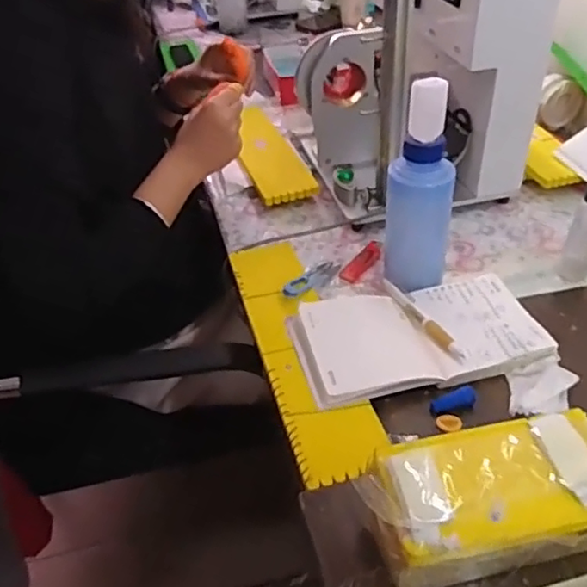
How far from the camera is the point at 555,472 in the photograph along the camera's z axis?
0.39 meters

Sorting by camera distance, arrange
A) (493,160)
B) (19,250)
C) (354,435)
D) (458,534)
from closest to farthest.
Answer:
(458,534) < (354,435) < (19,250) < (493,160)

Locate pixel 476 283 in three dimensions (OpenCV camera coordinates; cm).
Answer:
(20.1, -1.1, 66.7)

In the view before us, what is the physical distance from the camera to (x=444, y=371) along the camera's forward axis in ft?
1.88

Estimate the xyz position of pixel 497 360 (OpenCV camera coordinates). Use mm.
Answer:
(196, 64, 583)

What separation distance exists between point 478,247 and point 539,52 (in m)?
0.23

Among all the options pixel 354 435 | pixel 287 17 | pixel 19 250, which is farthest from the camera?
pixel 287 17

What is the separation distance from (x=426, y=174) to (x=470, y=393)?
21.7 cm

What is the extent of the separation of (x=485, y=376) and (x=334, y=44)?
0.46m

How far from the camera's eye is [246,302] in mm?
678

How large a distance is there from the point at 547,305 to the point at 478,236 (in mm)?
139

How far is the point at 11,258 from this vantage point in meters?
0.58

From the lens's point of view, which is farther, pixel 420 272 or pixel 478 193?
pixel 478 193

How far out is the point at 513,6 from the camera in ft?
2.14

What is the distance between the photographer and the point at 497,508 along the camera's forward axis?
14.78 inches

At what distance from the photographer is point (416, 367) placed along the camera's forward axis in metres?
0.57

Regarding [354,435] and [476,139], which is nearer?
[354,435]

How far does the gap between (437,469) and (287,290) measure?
1.042ft

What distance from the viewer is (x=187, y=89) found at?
0.84 metres

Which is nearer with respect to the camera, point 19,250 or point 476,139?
point 19,250

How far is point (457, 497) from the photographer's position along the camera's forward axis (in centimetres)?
38.0

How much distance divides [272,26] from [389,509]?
1.39 metres

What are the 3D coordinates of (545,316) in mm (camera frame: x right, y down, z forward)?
(268, 24, 647)
